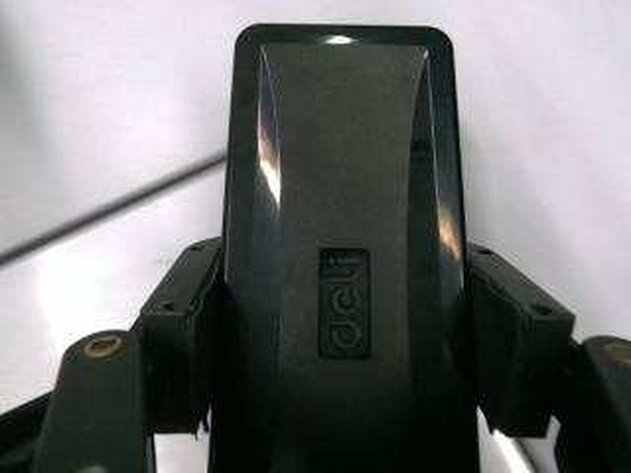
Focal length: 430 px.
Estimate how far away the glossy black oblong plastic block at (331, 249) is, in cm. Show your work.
True size ≈ 4.4 cm
Edges: (223, 249), (464, 249)
Size in pixels = 464 - 223 = 241 px
Distance = focal length × true size / size in pixels = 430 × 4.4 / 241 = 7.9 cm
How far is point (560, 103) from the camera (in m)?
0.135
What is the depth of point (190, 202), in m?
0.118
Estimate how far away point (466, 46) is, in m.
0.138
